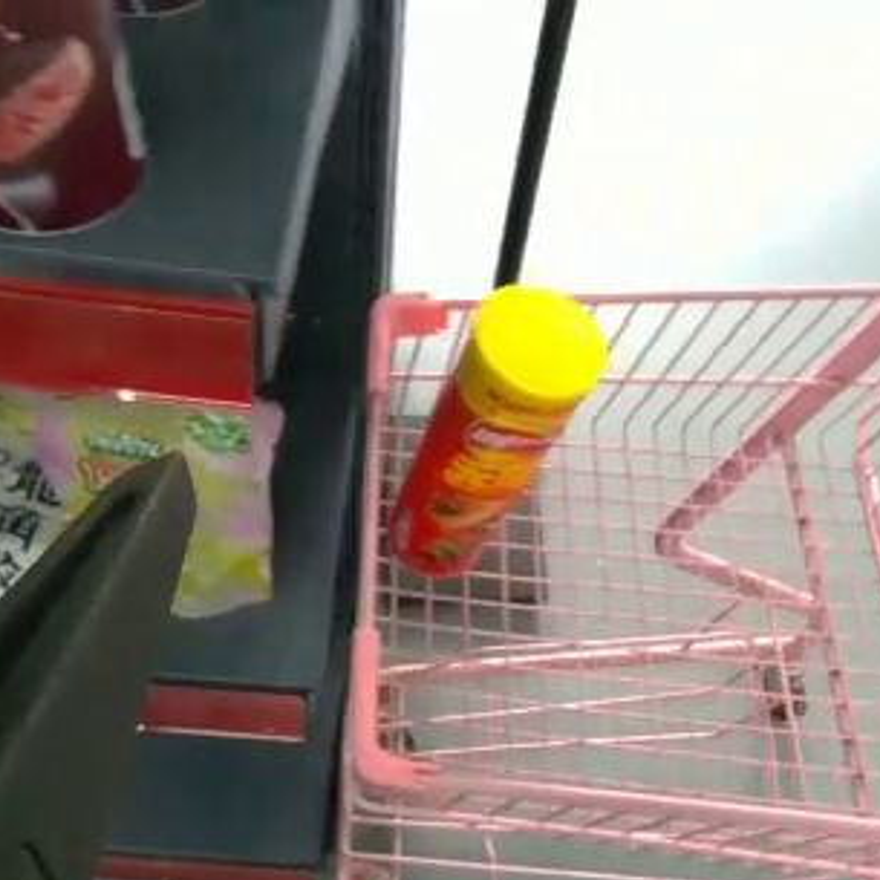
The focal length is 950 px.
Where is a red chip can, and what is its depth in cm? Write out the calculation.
Pixel: (489, 428)
Edges: (436, 408), (545, 455)
Size in pixels = sqrt((545 - 436)^2 + (455 - 408)^2) = 119 px
Actual size ≈ 6.3 cm
Depth = focal length * actual size / size in pixels = 950 * 6.3 / 119 = 50.3 cm
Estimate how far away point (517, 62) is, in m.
1.807
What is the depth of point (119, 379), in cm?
32.6
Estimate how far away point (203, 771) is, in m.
1.030
